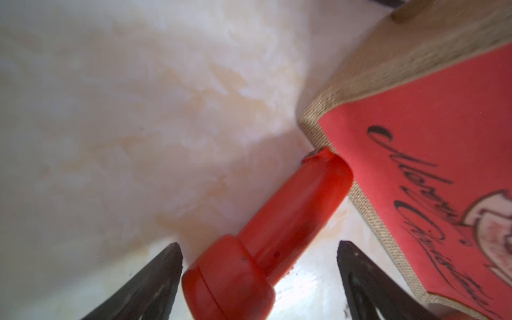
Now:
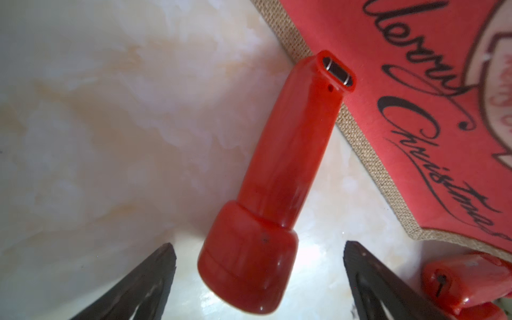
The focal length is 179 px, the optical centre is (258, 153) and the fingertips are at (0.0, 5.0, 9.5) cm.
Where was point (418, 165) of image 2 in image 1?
[426, 249]
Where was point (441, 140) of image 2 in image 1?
[445, 242]
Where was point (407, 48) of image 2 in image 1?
[421, 188]
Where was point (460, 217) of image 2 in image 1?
[461, 292]
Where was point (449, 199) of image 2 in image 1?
[451, 278]
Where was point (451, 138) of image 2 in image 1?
[453, 245]
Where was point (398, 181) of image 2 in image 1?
[408, 255]
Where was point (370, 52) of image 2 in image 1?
[391, 174]
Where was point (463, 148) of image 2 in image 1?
[462, 253]
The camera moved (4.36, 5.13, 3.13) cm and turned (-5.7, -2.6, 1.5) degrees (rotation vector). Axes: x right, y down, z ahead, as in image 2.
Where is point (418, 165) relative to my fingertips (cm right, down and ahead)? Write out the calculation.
In image 1: (426, 249)
Lens distortion: small, but non-square pixels can throw off triangulation
Estimated depth ~ 12.4 cm
Right of the camera = (x - centre x) * depth / focal length = (418 - 258) * 12.4 / 179 = 11.1 cm
Down from the camera = (y - centre y) * depth / focal length = (165 - 153) * 12.4 / 179 = 0.8 cm
From the fingertips = (right, down, depth) - fingertips = (11.1, 0.8, 12.4) - (0.0, 5.0, 9.5) = (11.1, -4.2, 2.9) cm
Between the fingers? no
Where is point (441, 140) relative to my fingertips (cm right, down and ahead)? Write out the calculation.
In image 1: (445, 242)
Lens distortion: small, but non-square pixels can throw off triangulation
Estimated depth ~ 10.0 cm
Right of the camera = (x - centre x) * depth / focal length = (441 - 258) * 10.0 / 179 = 10.2 cm
Down from the camera = (y - centre y) * depth / focal length = (140 - 153) * 10.0 / 179 = -0.7 cm
From the fingertips = (right, down, depth) - fingertips = (10.2, -0.7, 10.0) - (0.0, 5.0, 9.5) = (10.2, -5.7, 0.5) cm
Between the fingers? no
